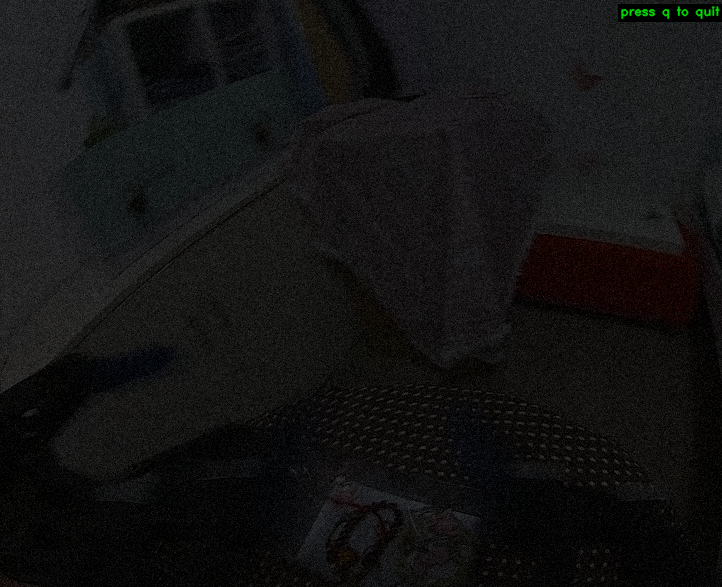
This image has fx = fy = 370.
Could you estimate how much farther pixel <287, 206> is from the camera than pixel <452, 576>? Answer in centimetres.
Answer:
76.6 centimeters
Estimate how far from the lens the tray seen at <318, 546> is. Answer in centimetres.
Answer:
24.8 centimeters
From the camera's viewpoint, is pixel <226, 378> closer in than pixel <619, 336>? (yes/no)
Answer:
yes
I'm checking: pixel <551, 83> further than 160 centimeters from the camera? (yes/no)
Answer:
no
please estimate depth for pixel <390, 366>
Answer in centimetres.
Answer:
129.7 centimeters
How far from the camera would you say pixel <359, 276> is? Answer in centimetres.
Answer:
112.1 centimeters
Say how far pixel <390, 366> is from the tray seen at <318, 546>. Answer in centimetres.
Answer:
105.9 centimeters
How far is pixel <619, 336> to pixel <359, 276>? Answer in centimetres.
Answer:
97.6 centimeters
